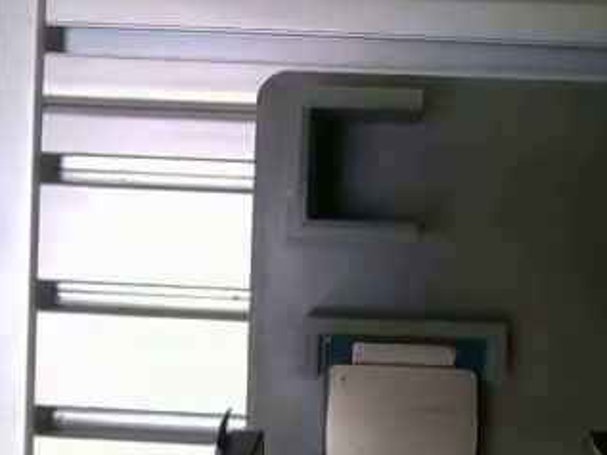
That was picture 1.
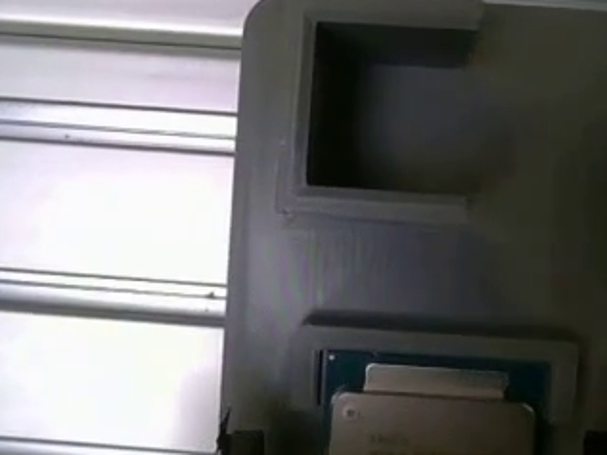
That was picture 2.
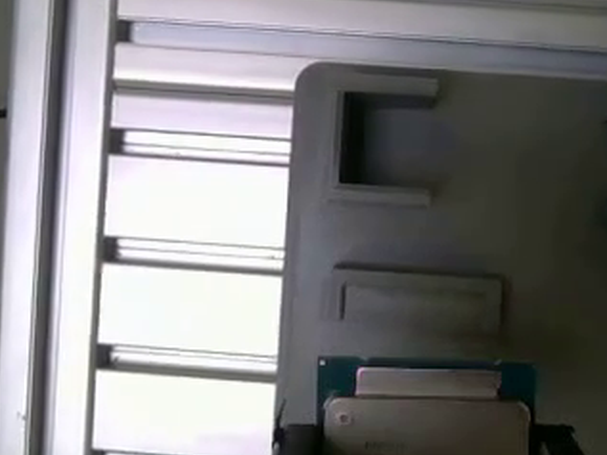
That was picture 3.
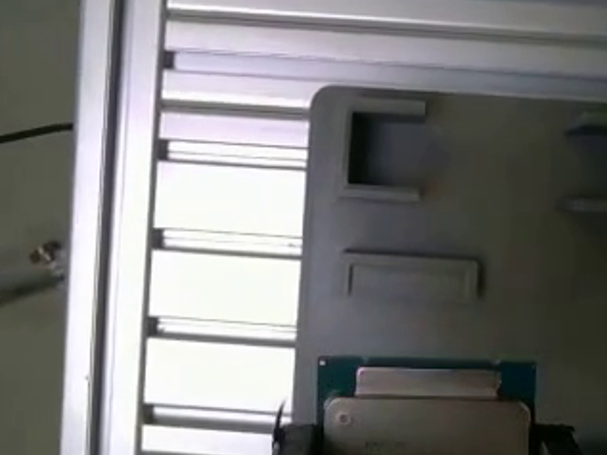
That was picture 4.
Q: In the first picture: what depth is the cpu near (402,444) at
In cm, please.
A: 21.1
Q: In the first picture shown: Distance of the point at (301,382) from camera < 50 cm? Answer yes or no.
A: Yes
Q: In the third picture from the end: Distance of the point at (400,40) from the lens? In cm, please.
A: 14.0
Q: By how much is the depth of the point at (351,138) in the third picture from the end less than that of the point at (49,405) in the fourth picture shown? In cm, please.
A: 104.5
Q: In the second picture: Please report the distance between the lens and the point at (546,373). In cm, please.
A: 15.2
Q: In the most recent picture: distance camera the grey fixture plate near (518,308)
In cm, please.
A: 32.0
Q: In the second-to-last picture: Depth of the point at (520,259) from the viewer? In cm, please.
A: 26.0
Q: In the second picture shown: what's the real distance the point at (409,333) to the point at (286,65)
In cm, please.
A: 6.1
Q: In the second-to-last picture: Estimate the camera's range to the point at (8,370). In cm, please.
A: 28.6
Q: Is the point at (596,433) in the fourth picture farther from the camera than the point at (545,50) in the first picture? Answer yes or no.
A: Yes
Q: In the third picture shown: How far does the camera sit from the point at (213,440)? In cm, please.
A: 28.2
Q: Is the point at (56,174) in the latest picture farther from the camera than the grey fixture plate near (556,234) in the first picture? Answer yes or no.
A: Yes
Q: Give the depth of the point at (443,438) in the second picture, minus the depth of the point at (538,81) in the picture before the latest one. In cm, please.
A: -10.5
